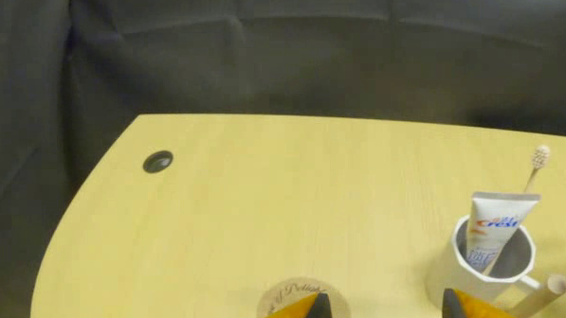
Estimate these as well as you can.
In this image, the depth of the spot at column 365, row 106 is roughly 661 millimeters.
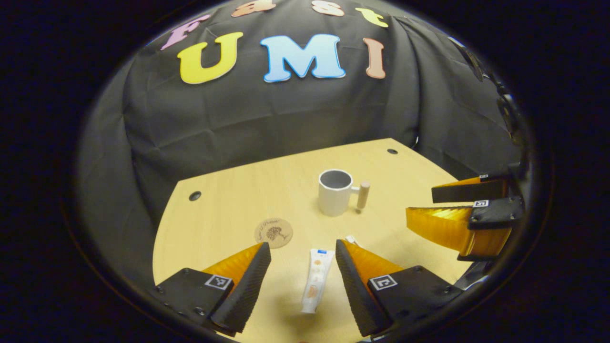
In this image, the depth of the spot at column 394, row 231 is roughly 288 millimeters.
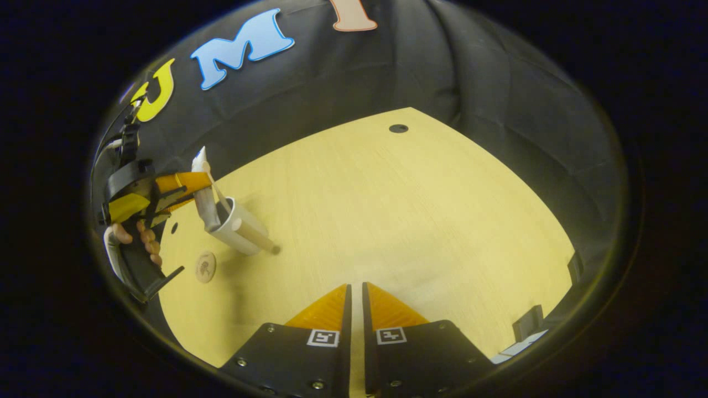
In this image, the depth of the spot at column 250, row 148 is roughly 514 millimeters.
